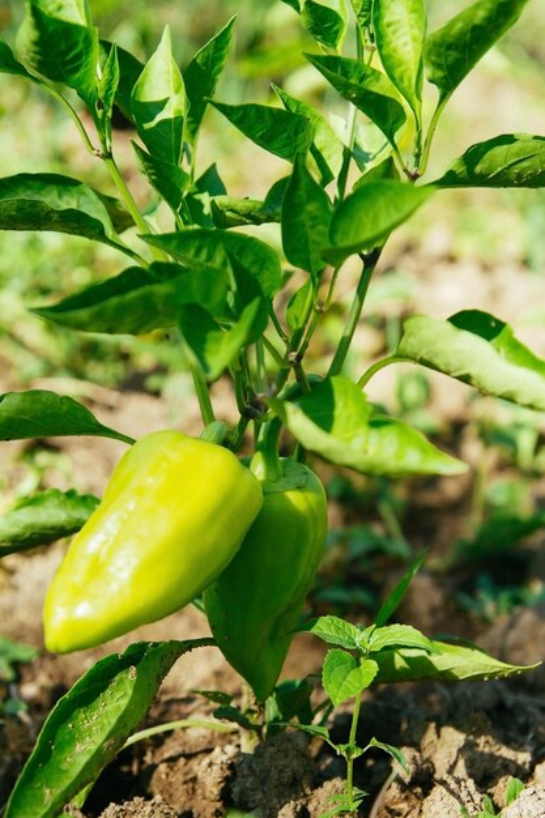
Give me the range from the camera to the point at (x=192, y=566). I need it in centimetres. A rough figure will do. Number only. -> 63
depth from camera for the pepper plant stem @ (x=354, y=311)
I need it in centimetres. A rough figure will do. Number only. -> 70
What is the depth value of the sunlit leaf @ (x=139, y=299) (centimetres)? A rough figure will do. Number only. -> 60
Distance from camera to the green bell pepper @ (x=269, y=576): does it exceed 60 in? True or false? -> False.
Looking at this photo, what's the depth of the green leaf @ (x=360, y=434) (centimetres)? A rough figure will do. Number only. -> 61
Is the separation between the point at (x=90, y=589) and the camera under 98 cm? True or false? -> True.
